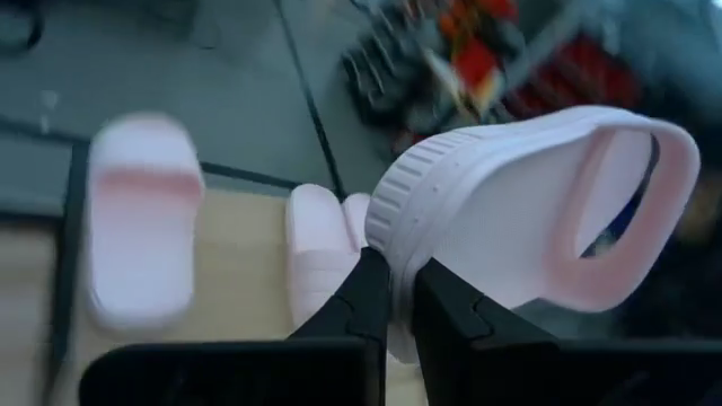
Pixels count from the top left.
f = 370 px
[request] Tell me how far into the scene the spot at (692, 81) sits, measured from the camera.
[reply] 2973 mm
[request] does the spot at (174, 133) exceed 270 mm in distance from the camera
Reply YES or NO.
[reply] YES
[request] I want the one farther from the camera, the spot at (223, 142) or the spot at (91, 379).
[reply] the spot at (223, 142)
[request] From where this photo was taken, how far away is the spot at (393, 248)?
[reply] 96 mm
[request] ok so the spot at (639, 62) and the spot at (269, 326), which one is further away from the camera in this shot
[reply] the spot at (639, 62)
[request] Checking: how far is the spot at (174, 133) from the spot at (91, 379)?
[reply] 411 mm
